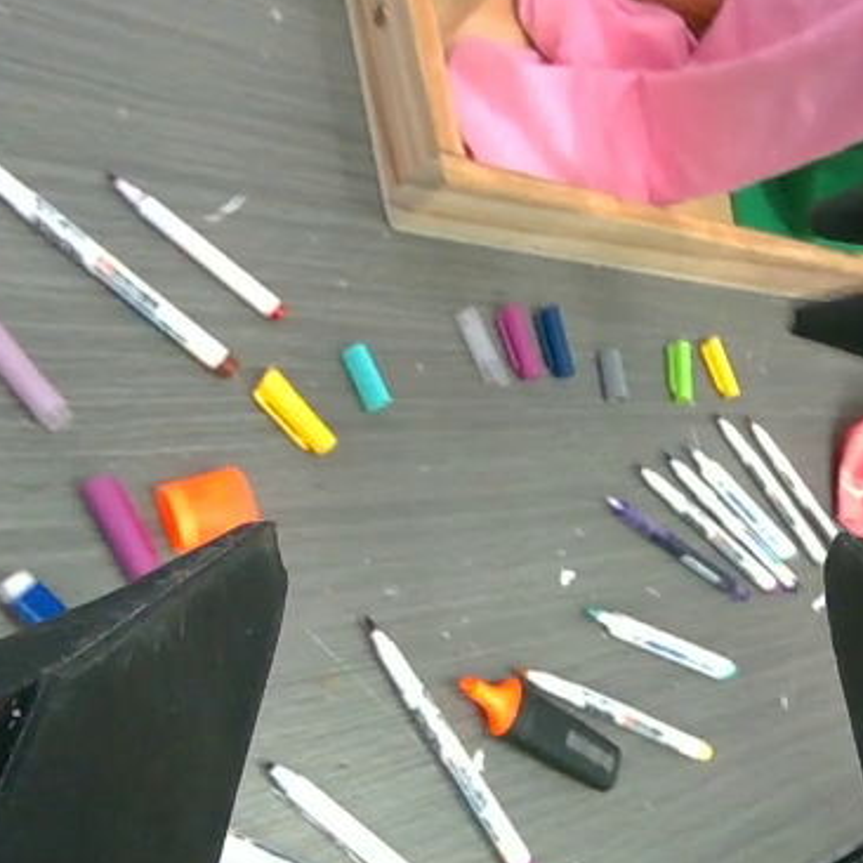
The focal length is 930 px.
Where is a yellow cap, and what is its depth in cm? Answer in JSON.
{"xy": [274, 392], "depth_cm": 38.7}
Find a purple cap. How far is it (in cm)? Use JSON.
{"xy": [102, 491], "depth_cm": 32.9}
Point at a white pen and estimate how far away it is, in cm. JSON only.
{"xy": [416, 699], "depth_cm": 39.2}
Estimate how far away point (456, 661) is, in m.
0.419
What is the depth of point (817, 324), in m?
0.287
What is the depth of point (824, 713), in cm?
59.3
